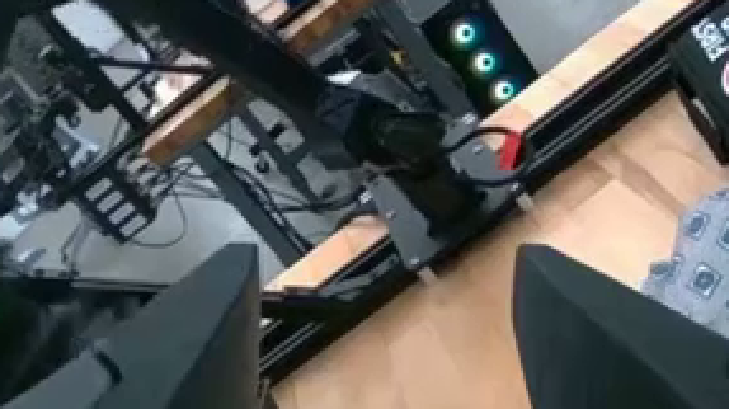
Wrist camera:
Depth-wise, the surface at (560, 344) or the surface at (313, 11): which comes first? The surface at (560, 344)
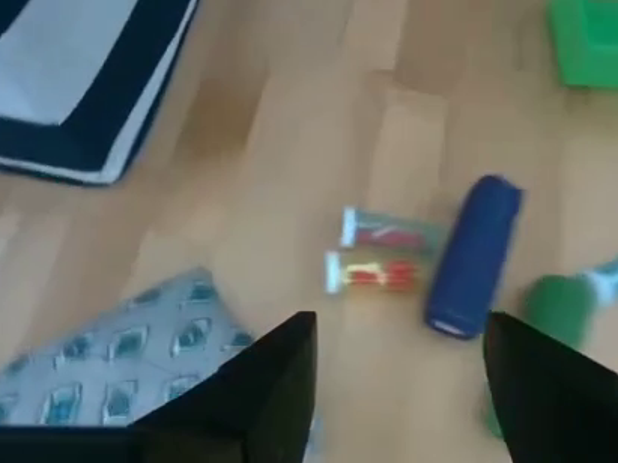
Depth-wise, the surface at (224, 281) or the surface at (543, 450): which comes first? The surface at (543, 450)
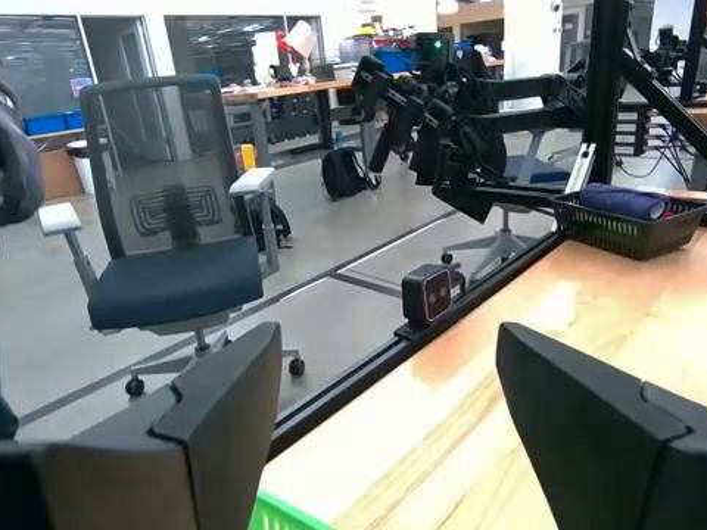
Depth-wise, the surface at (167, 64) or the surface at (296, 488): which comes first? The surface at (296, 488)
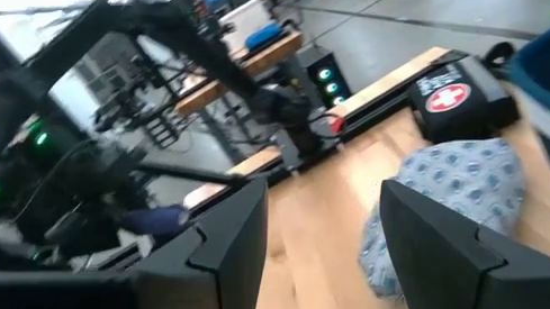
Depth-wise, the surface at (198, 151) or the surface at (254, 38): which comes first? The surface at (254, 38)
